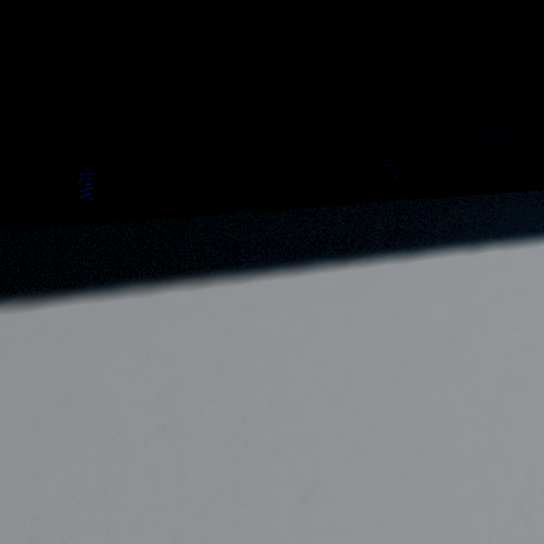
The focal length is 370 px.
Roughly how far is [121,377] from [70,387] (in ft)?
0.87

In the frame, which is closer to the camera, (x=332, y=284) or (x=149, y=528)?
(x=149, y=528)

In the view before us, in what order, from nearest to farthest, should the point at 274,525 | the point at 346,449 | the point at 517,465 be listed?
the point at 274,525 < the point at 346,449 < the point at 517,465

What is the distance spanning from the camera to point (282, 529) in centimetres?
190

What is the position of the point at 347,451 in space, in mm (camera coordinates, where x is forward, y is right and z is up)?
(2117, 421, -1009)

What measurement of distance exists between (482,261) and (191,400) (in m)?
2.49

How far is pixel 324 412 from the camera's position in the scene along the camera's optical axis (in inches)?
86.7

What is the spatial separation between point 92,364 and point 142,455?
1.86 ft

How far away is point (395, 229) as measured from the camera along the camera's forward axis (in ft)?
9.84

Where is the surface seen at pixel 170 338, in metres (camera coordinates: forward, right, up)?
(2.21, -0.62, -0.40)

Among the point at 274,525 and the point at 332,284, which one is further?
the point at 332,284

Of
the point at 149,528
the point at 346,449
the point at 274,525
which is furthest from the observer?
the point at 346,449

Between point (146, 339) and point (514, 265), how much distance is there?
292cm

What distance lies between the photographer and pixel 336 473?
206 centimetres

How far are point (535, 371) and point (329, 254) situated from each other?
1.62m

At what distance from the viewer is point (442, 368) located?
2.50 m

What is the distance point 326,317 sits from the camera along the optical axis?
8.19 feet

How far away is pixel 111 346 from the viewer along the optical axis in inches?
83.7

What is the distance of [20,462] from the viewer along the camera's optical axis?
179 cm

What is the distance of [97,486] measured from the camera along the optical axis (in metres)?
1.81

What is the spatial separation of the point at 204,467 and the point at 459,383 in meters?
1.69

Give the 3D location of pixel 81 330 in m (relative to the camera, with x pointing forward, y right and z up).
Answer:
(2.13, -1.12, -0.34)

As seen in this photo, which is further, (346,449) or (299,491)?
(346,449)
